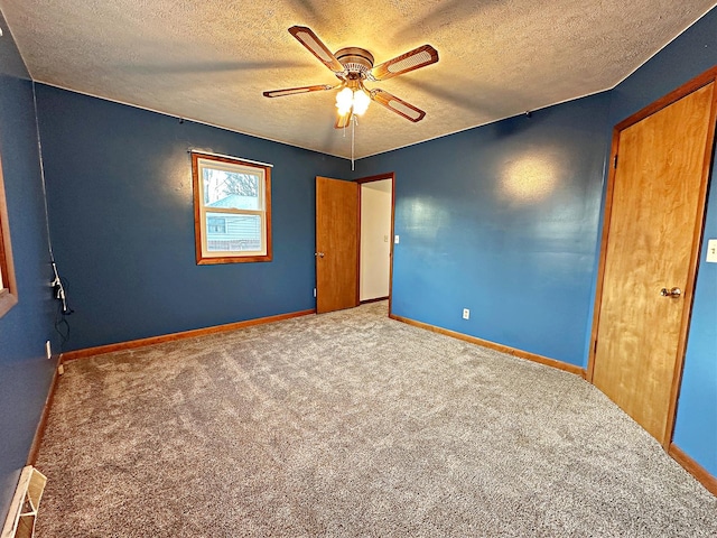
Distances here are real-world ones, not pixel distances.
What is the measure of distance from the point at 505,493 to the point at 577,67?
2691 millimetres

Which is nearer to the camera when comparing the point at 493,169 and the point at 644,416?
the point at 644,416

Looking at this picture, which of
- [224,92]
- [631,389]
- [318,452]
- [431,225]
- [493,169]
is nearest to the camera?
[318,452]

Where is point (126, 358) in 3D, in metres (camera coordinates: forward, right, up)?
(2.76, -2.18, -0.84)

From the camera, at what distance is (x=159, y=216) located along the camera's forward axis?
3096mm

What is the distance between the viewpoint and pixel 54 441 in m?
1.66

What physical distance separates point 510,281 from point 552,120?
1536mm

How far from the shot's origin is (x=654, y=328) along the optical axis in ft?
6.02

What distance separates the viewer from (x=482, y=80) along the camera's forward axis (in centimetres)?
225

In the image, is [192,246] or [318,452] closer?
[318,452]

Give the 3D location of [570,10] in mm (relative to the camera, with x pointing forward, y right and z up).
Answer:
(1548, 1116, 1358)

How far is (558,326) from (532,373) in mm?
524

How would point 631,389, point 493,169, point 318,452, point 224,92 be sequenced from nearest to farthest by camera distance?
point 318,452 < point 631,389 < point 224,92 < point 493,169

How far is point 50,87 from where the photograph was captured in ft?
8.06

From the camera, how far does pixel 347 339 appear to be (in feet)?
11.1

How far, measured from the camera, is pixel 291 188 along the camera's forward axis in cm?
409

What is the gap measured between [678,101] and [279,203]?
3701 millimetres

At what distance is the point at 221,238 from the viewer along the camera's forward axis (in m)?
3.55

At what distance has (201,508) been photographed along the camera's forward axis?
1272 mm

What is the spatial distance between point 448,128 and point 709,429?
3065 millimetres

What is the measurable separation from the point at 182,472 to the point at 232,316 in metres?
2.35

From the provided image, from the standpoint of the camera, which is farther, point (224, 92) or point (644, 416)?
point (224, 92)

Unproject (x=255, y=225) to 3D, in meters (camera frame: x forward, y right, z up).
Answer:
(3.82, -1.33, 0.56)
